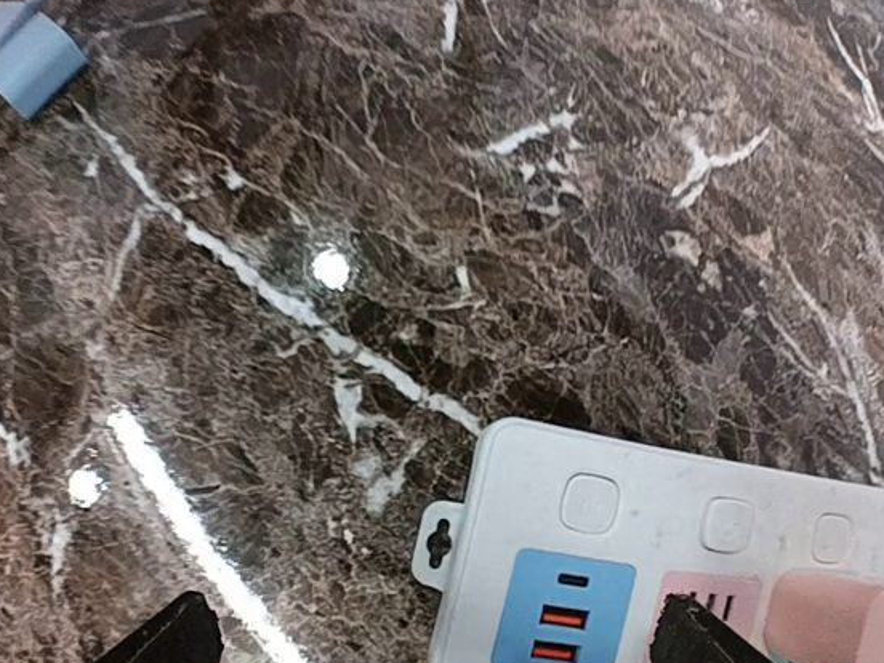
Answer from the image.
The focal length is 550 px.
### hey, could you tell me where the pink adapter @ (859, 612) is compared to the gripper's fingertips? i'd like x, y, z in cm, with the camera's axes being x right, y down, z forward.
(10.0, 0.9, 0.0)

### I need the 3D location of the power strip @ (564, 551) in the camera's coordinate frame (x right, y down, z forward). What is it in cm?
(3.3, 5.1, 13.3)

